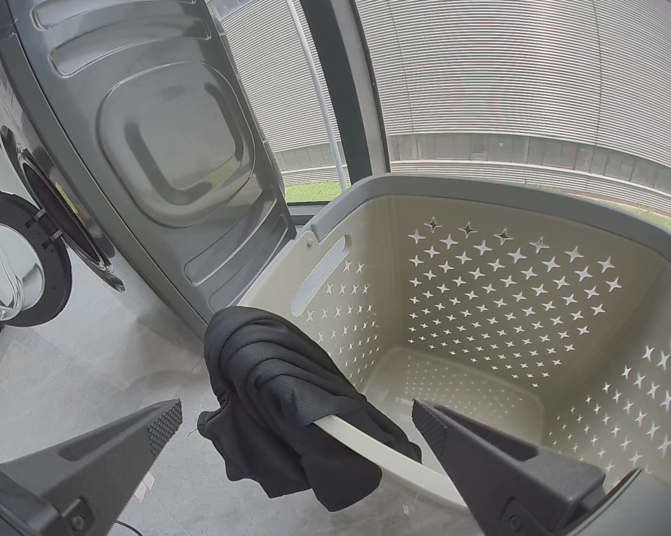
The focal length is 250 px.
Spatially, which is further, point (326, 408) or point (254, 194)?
point (254, 194)

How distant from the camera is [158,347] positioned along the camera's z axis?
0.614 m

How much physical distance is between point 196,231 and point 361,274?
0.277 m

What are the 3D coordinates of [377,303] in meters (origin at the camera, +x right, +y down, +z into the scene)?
(0.066, 0.054, 0.381)

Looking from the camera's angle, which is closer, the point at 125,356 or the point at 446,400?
the point at 446,400

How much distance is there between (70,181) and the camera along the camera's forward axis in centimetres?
18.2

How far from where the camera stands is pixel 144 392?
1.639 ft

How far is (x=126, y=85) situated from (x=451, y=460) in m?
0.484

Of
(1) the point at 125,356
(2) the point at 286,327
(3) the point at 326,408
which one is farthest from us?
(1) the point at 125,356

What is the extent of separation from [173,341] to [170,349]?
5.1 cm

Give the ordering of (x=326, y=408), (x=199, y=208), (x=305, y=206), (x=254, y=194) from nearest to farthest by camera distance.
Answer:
(x=326, y=408) < (x=199, y=208) < (x=254, y=194) < (x=305, y=206)

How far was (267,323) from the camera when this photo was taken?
0.520 ft

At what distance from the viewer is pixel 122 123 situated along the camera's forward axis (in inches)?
8.97

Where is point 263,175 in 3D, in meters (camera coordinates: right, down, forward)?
(-0.153, -0.206, 0.512)

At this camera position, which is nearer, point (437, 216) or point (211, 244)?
point (437, 216)

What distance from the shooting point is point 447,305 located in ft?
1.185

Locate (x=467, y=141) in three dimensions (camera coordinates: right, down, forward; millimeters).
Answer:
(356, -331, 589)

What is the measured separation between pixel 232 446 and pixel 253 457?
0.87 inches

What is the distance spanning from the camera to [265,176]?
51.8 centimetres

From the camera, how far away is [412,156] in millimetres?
677

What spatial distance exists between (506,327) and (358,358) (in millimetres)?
226

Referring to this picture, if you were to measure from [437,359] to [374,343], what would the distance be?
138 millimetres

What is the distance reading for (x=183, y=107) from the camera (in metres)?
0.310
